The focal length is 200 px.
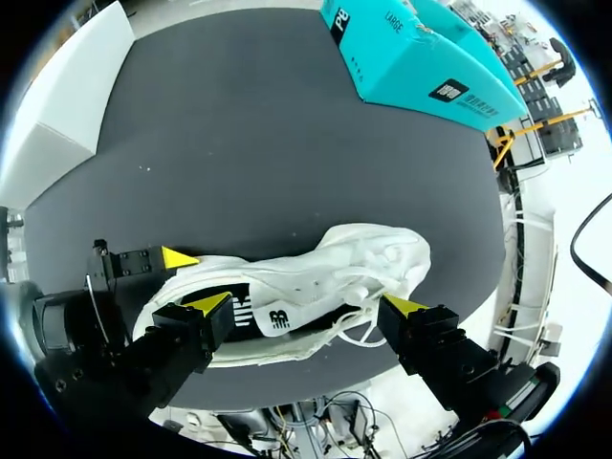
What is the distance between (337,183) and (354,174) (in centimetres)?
2.6

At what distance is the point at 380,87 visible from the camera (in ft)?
0.686

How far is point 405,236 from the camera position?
0.627 ft

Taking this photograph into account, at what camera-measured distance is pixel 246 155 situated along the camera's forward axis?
0.209 m

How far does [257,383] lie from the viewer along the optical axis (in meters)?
0.199

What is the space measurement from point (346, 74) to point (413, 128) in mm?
135

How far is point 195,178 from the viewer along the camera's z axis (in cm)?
19.6

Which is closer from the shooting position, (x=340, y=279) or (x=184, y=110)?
(x=340, y=279)

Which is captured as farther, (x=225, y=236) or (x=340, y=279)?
(x=225, y=236)

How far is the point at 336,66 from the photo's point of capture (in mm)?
240

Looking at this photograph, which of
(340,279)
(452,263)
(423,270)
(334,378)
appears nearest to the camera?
(340,279)

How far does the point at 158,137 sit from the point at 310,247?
23.5 centimetres

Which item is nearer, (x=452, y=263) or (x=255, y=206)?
(x=255, y=206)

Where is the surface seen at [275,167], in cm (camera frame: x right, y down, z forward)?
(-3.5, -6.4, 21.6)

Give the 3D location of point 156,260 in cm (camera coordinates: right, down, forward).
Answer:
(-12.9, 3.0, 13.6)

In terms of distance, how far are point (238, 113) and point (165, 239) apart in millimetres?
170

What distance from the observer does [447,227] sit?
270 millimetres

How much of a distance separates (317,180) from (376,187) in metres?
0.076

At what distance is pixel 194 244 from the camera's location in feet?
0.634

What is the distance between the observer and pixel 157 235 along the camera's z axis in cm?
18.3

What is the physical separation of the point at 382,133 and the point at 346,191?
109mm

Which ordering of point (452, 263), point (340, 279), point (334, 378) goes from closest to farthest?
1. point (340, 279)
2. point (334, 378)
3. point (452, 263)

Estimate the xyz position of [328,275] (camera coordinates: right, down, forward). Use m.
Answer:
(0.016, 0.040, 0.156)
